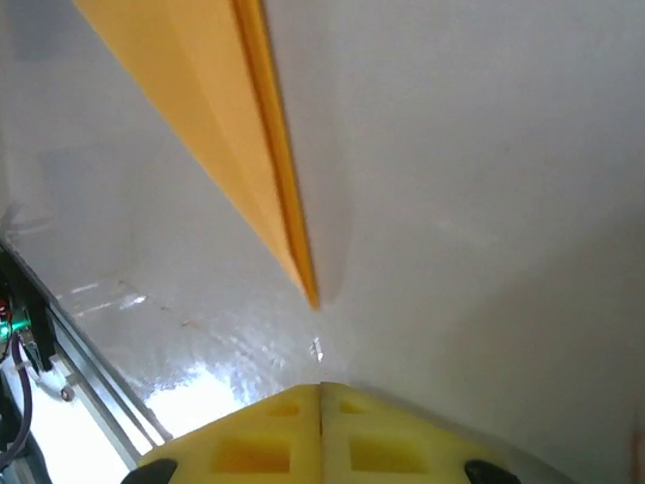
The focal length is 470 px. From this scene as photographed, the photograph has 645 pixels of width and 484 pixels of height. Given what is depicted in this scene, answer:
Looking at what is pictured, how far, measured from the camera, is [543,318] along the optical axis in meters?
0.06

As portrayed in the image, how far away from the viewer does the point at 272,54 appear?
84 millimetres

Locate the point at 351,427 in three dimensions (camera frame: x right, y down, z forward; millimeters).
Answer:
(4, 29, 73)

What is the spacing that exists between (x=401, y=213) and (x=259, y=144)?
0.03m

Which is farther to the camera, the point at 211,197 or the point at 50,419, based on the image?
the point at 50,419

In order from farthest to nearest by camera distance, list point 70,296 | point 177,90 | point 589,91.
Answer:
1. point 70,296
2. point 177,90
3. point 589,91

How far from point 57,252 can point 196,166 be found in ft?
0.56

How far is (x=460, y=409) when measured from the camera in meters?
0.08

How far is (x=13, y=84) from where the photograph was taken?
209mm

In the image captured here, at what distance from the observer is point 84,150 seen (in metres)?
0.17

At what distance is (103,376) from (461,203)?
0.817 feet

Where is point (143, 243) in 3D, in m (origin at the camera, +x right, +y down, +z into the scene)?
(-0.060, 0.001, 0.156)

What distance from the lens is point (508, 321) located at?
0.221 ft

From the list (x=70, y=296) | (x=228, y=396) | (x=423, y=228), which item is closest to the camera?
(x=423, y=228)

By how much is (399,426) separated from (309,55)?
0.06 meters

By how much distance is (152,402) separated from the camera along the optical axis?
0.20 metres

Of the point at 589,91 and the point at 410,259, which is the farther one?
the point at 410,259

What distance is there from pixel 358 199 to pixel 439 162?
0.02 meters

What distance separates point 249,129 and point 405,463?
2.60 inches

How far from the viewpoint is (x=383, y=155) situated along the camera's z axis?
7.4cm

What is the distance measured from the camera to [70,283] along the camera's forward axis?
242 mm

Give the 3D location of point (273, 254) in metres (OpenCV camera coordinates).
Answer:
(-0.011, 0.003, 0.101)

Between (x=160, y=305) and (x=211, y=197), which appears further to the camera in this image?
(x=160, y=305)
